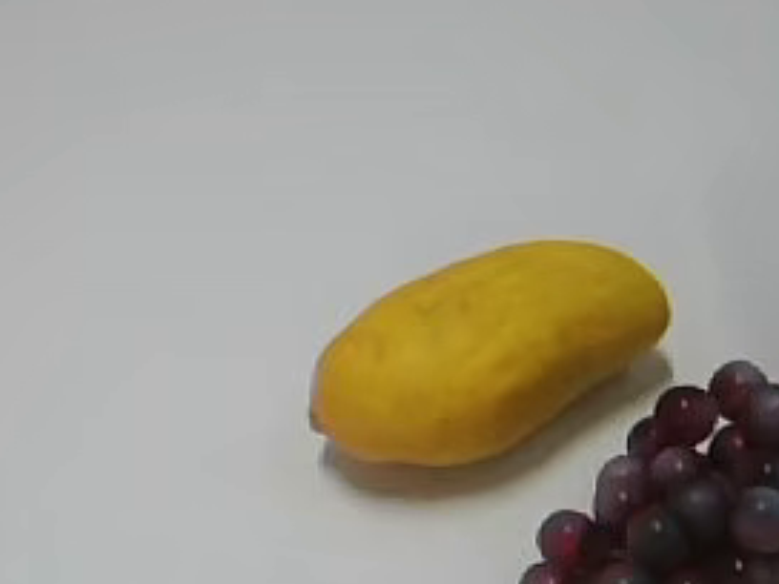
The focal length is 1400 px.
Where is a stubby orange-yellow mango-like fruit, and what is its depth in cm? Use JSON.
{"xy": [485, 350], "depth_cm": 41.8}
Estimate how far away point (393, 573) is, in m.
0.421
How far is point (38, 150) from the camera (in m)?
0.577
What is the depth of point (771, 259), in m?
0.520
